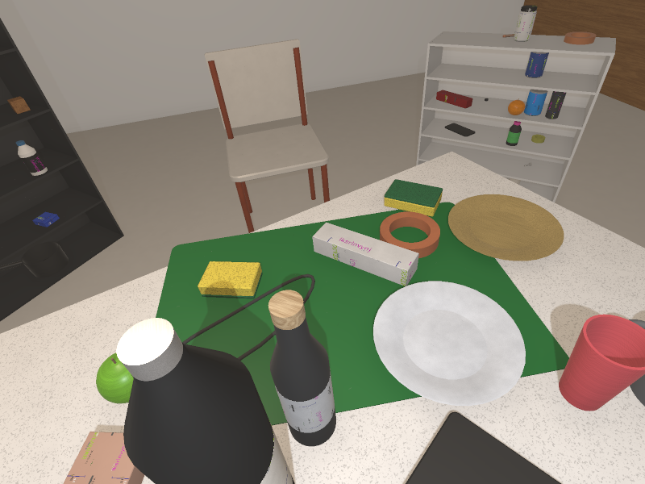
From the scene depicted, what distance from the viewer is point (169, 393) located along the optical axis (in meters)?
0.207

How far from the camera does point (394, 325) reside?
550mm

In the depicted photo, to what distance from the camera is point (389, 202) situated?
2.555ft

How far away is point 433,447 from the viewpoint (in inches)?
16.57

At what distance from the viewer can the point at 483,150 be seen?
2.138 metres

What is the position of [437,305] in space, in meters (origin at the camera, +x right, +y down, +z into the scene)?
(0.180, 0.099, 0.575)

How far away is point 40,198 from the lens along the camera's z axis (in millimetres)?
1924

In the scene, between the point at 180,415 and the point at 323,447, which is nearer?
the point at 180,415

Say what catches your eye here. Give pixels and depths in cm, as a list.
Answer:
- sponge (230,280): 62.3 cm
- plate (449,343): 52.6 cm

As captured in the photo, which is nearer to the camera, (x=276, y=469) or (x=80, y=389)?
(x=276, y=469)

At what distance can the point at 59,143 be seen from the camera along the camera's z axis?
5.735 ft

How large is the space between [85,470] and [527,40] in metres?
2.046

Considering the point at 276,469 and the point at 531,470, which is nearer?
the point at 276,469

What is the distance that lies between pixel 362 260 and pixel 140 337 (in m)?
0.468

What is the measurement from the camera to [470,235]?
686mm

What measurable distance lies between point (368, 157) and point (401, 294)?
2.047 metres

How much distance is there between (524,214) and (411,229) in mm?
223

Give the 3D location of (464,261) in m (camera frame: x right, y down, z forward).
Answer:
(0.251, 0.035, 0.650)
